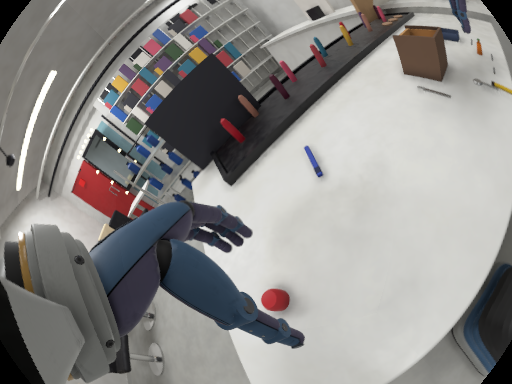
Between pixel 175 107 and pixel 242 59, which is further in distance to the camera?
pixel 242 59

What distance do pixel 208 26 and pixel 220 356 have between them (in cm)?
493.7

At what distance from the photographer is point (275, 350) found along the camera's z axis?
0.754 ft

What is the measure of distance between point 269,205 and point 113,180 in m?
4.268

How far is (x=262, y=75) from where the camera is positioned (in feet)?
11.140

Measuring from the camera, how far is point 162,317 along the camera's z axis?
1649mm

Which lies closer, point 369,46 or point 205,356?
point 369,46

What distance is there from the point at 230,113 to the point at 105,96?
3.586 metres

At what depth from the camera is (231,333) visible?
300 millimetres

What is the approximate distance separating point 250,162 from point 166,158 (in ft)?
11.730

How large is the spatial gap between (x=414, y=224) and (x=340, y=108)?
40.6 cm

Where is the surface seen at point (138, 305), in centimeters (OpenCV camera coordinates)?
(-4.6, 4.4, 4.9)

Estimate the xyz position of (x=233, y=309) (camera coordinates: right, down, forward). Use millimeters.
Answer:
(-12, 64, 82)

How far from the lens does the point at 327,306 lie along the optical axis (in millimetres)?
232

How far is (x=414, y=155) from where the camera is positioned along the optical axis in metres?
0.251

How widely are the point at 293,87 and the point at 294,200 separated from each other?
0.603m

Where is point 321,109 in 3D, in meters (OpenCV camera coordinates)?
(0.219, -0.275, 0.524)

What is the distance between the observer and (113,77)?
2.159 meters

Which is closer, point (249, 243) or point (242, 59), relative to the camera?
point (249, 243)

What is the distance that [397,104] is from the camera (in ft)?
1.072

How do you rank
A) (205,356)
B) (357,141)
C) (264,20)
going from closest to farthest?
(357,141) < (205,356) < (264,20)

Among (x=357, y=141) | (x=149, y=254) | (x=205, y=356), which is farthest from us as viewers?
(x=205, y=356)

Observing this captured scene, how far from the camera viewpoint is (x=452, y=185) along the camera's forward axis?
17.2cm
